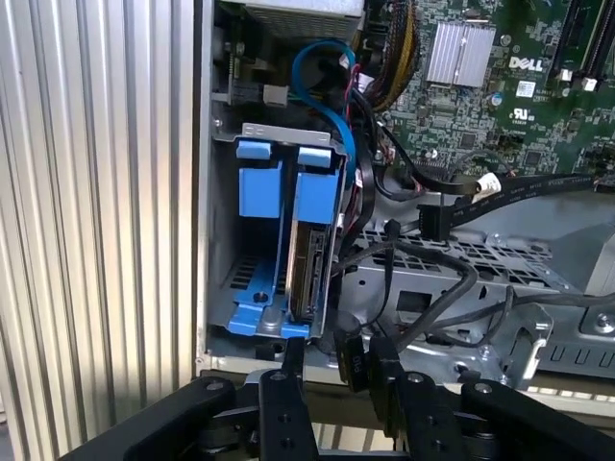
In camera coordinates, point (76, 321) has a depth of 40.9 centimeters.
In camera coordinates, point (157, 342) has a depth of 41.7 centimeters.
In camera coordinates, point (444, 351) has a depth of 26.0 centimeters.
In camera coordinates, point (225, 253) has a depth of 26.0 centimeters.
In camera coordinates, point (121, 181) has a depth of 35.8 centimeters.
